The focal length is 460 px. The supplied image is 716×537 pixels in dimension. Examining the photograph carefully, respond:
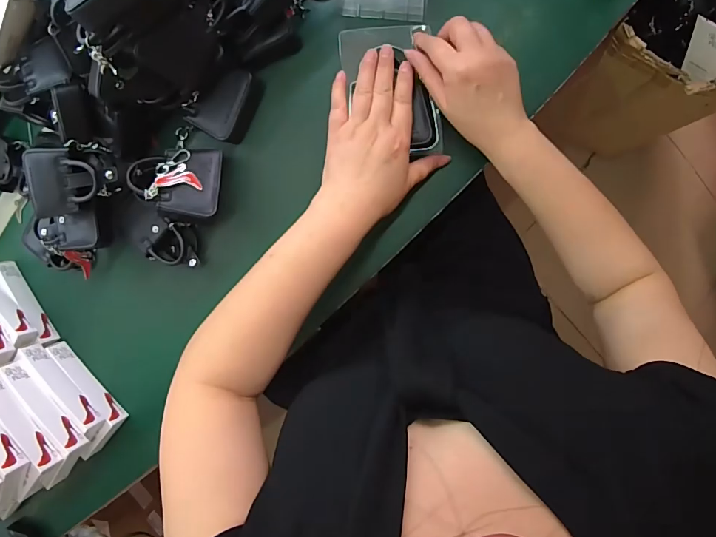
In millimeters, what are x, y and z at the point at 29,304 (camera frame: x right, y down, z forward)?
(-442, 63, 502)

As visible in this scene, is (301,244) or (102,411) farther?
(102,411)

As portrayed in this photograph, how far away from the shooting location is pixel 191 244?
1.564ft

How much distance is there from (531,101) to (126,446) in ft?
2.165

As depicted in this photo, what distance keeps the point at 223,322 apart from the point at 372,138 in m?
0.205

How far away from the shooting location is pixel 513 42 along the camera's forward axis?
0.419m

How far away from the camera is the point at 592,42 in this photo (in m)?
0.412

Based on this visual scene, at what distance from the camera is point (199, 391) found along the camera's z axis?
0.341 metres

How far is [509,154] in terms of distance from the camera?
1.243 ft

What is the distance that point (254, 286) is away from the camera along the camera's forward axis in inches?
14.59

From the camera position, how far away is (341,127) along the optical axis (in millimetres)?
396

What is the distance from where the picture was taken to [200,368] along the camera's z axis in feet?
1.154

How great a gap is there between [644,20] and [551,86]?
403 mm

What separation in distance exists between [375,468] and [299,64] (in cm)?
40.0

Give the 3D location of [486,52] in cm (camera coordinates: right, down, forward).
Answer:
(11.7, -18.5, 35.6)

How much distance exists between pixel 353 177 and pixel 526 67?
0.232 m

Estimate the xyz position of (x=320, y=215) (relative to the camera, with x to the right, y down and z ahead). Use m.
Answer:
(-0.031, -0.044, 0.382)

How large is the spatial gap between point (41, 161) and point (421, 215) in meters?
0.395

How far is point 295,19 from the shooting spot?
0.441m
